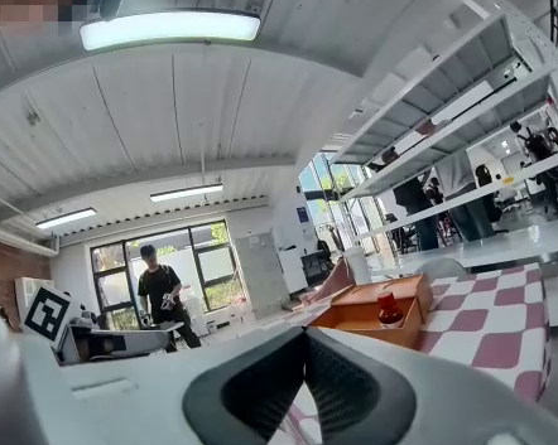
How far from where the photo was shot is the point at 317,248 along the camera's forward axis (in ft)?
17.380

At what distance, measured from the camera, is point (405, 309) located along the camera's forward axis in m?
0.331

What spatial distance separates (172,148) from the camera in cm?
246.3

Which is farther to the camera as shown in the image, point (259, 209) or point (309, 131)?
point (259, 209)

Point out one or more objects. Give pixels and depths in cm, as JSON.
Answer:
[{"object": "box", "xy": [350, 320], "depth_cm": 45.3}]

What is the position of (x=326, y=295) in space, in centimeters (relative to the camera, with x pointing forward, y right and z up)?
(177.4, 45.9, -72.9)

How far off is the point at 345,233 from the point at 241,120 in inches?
185.35

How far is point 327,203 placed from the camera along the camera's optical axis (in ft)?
19.468

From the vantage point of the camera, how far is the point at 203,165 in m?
2.700

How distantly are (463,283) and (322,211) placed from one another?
561.9 centimetres

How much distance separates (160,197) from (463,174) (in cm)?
385.7

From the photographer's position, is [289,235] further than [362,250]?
Yes

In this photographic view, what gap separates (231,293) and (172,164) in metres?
3.224

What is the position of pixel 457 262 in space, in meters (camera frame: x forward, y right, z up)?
(0.522, 0.663, -0.145)

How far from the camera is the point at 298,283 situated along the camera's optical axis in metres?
4.351

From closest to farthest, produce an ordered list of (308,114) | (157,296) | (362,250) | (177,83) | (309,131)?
(362,250), (177,83), (157,296), (308,114), (309,131)

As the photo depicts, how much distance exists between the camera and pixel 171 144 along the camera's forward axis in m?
2.384

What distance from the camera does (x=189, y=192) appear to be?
3.006 m
